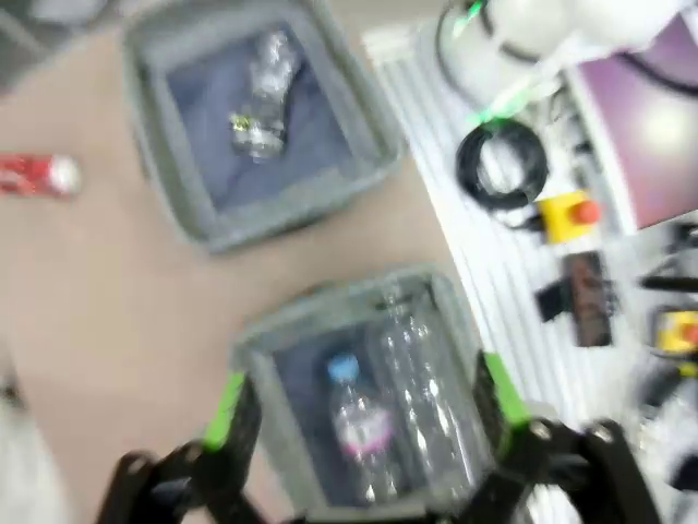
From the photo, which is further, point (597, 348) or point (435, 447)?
point (597, 348)

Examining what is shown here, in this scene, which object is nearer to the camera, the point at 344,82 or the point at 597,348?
the point at 344,82

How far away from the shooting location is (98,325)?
1.310 ft

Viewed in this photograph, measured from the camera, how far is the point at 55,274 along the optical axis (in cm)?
39.5

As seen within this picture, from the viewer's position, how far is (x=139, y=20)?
327 mm

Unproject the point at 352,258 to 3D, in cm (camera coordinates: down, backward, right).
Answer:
(-1.0, -42.6, 0.4)

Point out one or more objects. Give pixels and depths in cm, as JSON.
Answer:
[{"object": "Plastic basket", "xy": [326, 295], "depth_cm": 33.7}]

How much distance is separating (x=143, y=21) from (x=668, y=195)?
2.727 ft

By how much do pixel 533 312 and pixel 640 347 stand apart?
10.70 inches

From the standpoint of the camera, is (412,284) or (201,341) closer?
(412,284)

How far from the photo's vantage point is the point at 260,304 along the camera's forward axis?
0.42 m

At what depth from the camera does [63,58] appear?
396 millimetres

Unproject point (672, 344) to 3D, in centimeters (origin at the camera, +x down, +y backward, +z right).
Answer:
(14.6, -56.4, 61.4)

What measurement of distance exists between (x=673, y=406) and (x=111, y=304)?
3.276 ft

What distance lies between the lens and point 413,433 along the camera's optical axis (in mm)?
384

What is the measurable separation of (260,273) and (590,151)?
594mm

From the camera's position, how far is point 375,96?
1.144ft

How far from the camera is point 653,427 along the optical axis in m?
0.57
